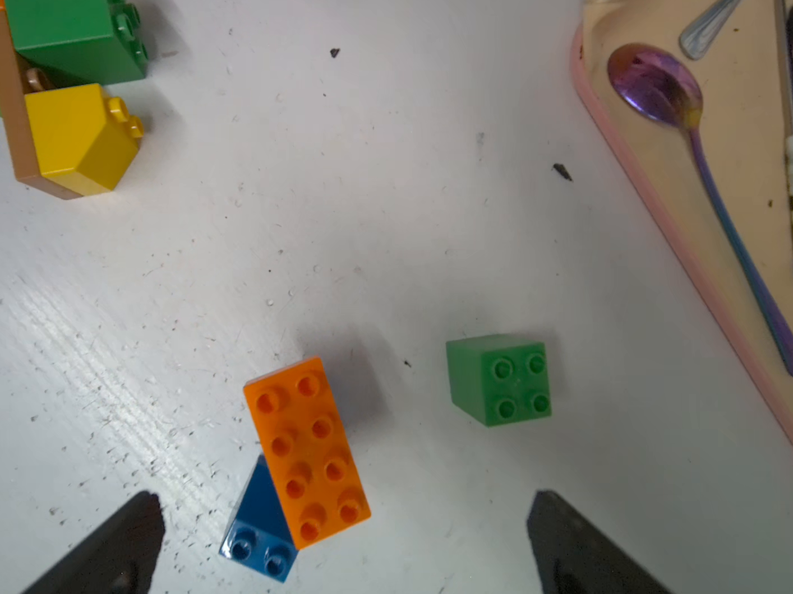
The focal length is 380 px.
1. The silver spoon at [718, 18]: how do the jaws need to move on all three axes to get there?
Roughly 21.7 cm right, 12.5 cm up and 20.3 cm forward.
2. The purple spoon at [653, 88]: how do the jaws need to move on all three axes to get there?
Roughly 16.8 cm right, 9.1 cm up and 17.0 cm forward.
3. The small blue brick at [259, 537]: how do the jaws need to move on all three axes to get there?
Roughly 3.6 cm left, 7.3 cm down and 4.0 cm forward.
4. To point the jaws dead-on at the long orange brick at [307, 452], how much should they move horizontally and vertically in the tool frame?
In the gripper's own frame, pointing the fingers straight at the long orange brick at [307, 452] calls for a shift of 1.4 cm left and 2.8 cm down.
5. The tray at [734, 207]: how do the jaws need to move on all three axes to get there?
Roughly 22.7 cm right, 3.3 cm up and 15.7 cm forward.
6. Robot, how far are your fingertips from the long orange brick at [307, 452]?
5.4 cm away.
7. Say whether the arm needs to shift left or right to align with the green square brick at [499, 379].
Pretty sure it's right.
